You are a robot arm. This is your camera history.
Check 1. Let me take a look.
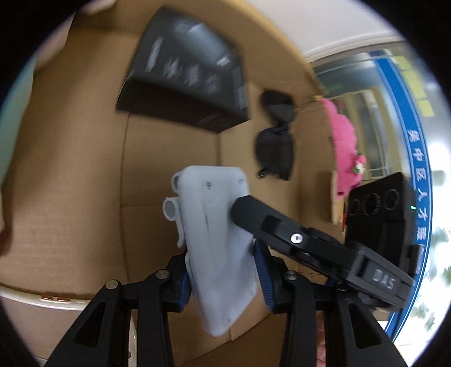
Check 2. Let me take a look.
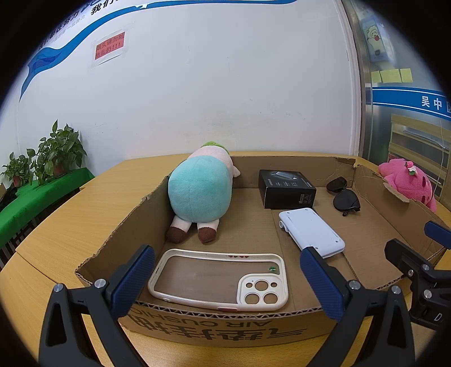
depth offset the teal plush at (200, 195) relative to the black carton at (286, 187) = -70 millimeters
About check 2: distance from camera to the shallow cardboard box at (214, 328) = 79 millimeters
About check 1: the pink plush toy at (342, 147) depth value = 339 millimeters
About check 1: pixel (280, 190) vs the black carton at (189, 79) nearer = The black carton at (189, 79)
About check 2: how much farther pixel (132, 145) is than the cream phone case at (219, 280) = 648 millimeters
